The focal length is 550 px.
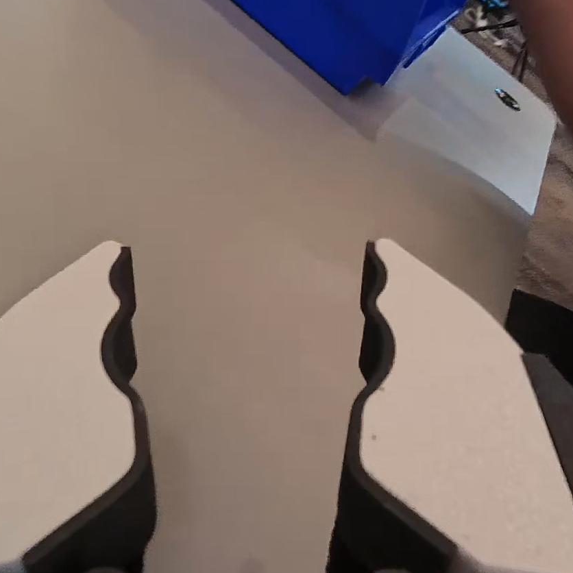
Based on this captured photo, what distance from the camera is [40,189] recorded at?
244 mm

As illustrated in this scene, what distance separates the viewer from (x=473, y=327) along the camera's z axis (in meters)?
0.098

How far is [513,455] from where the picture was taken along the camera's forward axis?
0.075 m

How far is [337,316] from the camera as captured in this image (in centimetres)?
29.5

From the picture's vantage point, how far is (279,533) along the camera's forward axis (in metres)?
0.212

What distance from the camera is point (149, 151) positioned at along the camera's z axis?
11.61 inches

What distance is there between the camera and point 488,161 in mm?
505
